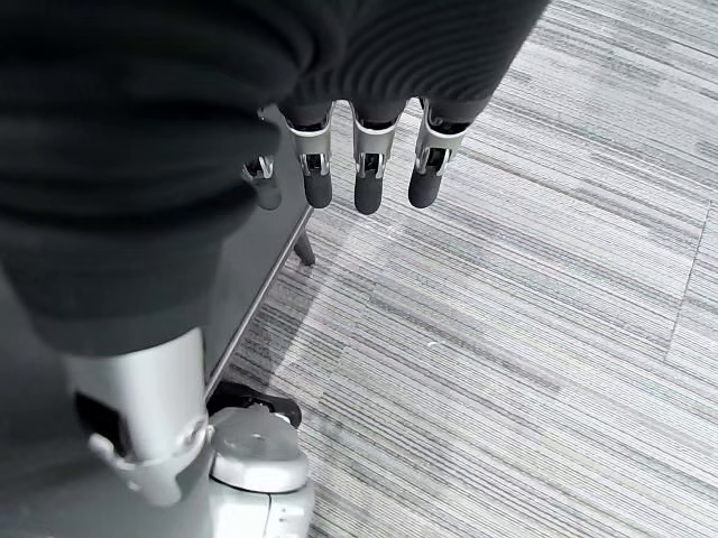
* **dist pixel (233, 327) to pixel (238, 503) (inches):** 5.9
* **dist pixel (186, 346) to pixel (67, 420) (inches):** 6.2
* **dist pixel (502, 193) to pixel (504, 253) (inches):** 4.4
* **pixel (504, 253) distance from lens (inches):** 23.6
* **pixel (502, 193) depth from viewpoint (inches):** 24.5
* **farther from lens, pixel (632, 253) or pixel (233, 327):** pixel (632, 253)
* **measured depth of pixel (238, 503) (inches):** 10.1
